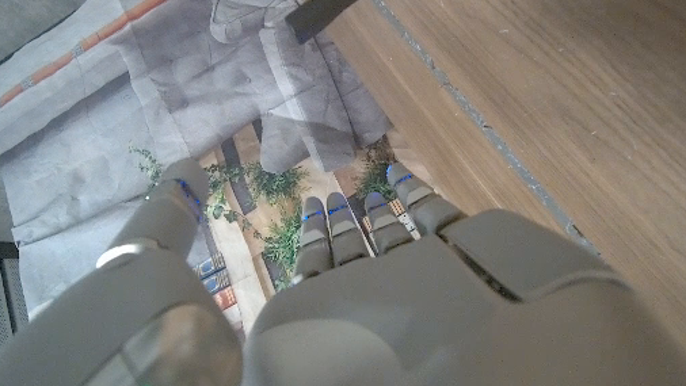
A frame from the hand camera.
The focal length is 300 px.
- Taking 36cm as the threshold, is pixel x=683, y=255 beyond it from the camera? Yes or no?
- No
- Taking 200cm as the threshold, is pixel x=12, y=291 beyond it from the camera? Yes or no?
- No
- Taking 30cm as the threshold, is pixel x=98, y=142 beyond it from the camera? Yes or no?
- Yes
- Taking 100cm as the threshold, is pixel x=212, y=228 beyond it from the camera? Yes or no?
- No
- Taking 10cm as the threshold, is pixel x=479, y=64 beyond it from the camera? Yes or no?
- Yes
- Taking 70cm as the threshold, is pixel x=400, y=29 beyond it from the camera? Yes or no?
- No
